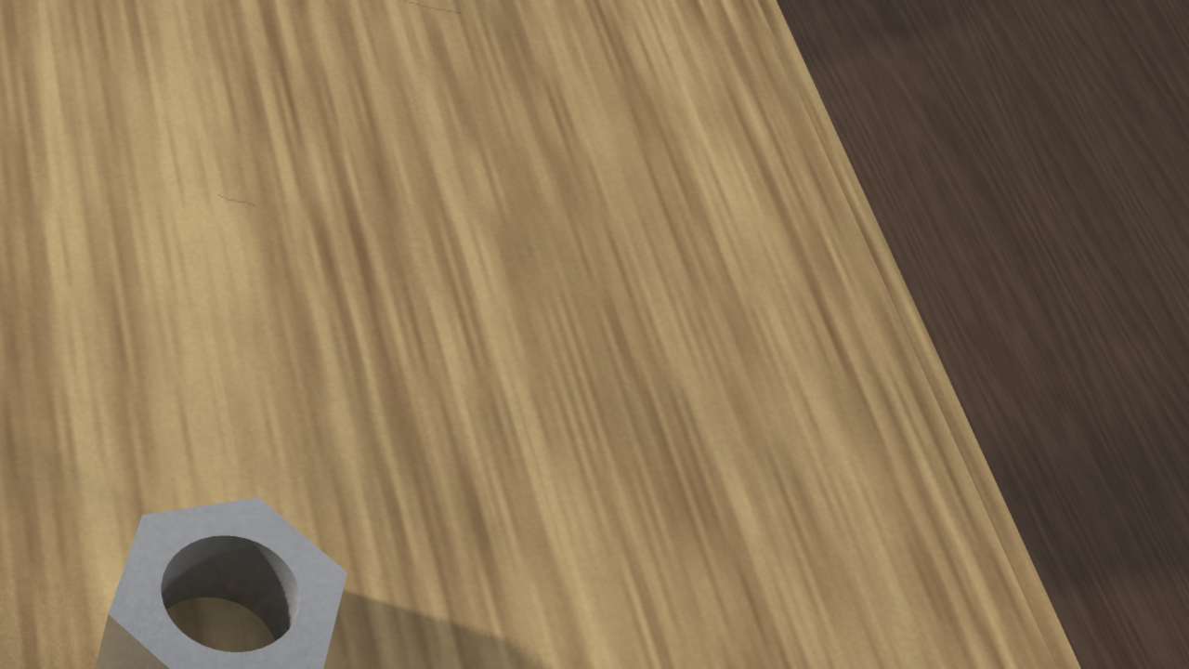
<question>Of the spot at 827,217 and the spot at 890,658, which has the smaller depth?</question>
<answer>The spot at 890,658.</answer>
<question>Depth reading at the nut at 229,569?</question>
<answer>0.259 metres.</answer>
<question>Of the spot at 814,70 and the spot at 881,633, which lies nearer to the camera?</question>
<answer>The spot at 881,633.</answer>
